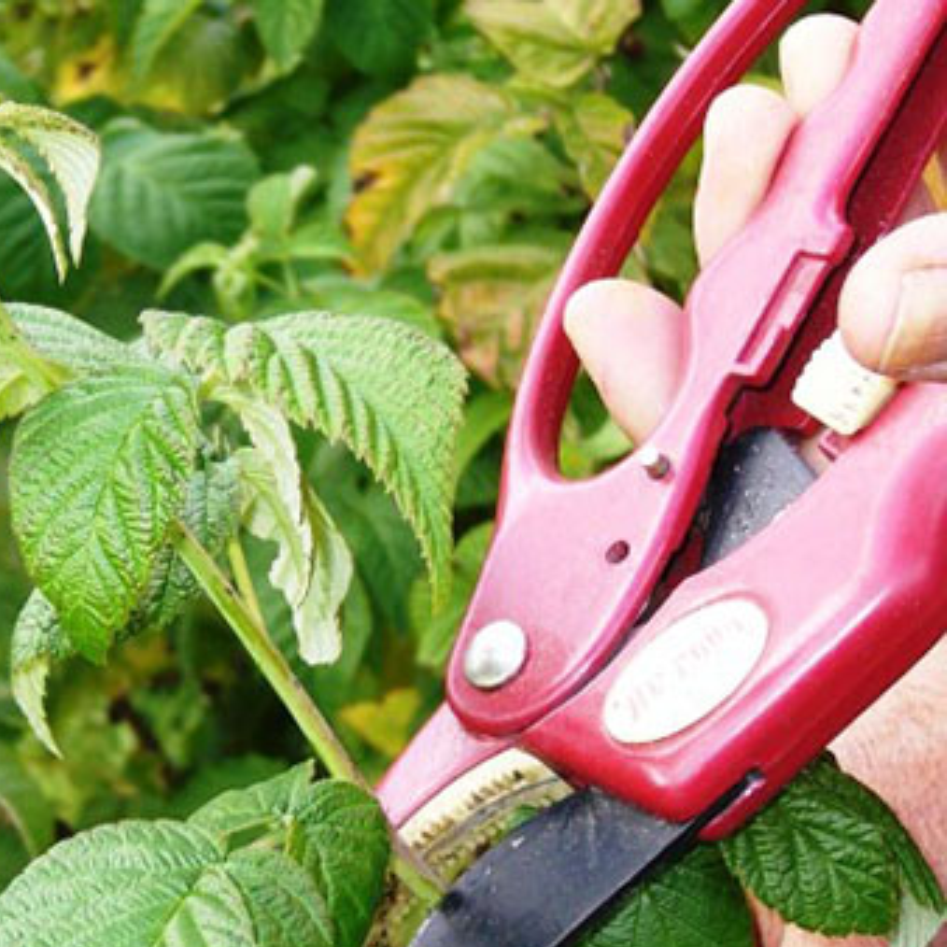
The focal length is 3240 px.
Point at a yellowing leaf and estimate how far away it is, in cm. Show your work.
Position in the image: (418, 155)
Edge pixels: (351, 233), (483, 85)
Span in the image = sqrt((483 - 351)**2 + (233 - 85)**2) = 198 px
Actual span ~ 5.0 cm
Depth = focal length * actual span / span in the image = 3240 * 5.0 / 198 = 81.8 cm
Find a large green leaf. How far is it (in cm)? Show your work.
Position in the image: (348, 399)
Edge pixels: (144, 315), (455, 463)
Span in the image = sqrt((455 - 144)**2 + (463 - 315)**2) = 344 px
Actual span ~ 4.8 cm
Depth = focal length * actual span / span in the image = 3240 * 4.8 / 344 = 45.2 cm
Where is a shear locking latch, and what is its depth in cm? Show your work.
Position in the image: (841, 388)
Edge pixels: (808, 365), (878, 413)
Span in the image = sqrt((878 - 808)**2 + (413 - 365)**2) = 85 px
Actual span ~ 1.2 cm
Depth = focal length * actual span / span in the image = 3240 * 1.2 / 85 = 45.7 cm
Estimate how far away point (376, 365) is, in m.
0.459
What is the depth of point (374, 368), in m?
0.459
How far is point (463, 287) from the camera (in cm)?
77.8
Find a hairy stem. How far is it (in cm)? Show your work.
Position in the image: (298, 701)
Edge pixels: (177, 528), (435, 900)
Span in the image = sqrt((435 - 177)**2 + (900 - 528)**2) = 453 px
Actual span ~ 6.4 cm
Depth = focal length * actual span / span in the image = 3240 * 6.4 / 453 = 45.8 cm
